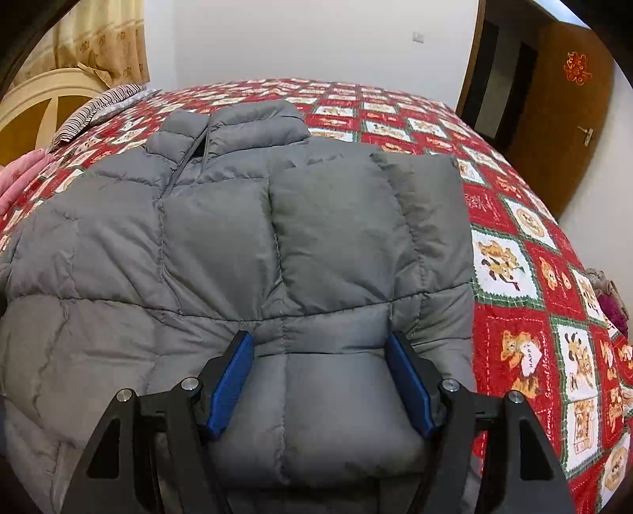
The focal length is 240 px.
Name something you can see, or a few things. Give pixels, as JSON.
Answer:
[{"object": "brown door", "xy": [562, 119]}]

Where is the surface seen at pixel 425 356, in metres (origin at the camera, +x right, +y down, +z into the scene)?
(0.047, 0.038, 0.096)

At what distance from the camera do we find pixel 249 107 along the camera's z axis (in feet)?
0.676

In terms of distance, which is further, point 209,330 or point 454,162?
point 454,162

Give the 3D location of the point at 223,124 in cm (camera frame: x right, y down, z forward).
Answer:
(-9.5, -14.7, 19.7)

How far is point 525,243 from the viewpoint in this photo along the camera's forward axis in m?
0.191

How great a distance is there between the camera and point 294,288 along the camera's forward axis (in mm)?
105

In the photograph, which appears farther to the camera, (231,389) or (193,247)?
(193,247)

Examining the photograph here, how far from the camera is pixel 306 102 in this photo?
1.461 feet

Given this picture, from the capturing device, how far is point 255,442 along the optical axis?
0.220 ft

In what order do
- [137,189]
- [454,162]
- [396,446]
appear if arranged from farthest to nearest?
[137,189]
[454,162]
[396,446]

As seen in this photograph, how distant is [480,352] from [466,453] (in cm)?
10.1

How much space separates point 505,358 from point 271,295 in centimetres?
14.7

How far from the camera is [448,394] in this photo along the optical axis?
62 mm

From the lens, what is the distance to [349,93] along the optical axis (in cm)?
58.8

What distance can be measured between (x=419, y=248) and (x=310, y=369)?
0.072 metres

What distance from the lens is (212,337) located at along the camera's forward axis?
104 millimetres

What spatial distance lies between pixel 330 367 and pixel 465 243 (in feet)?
0.290
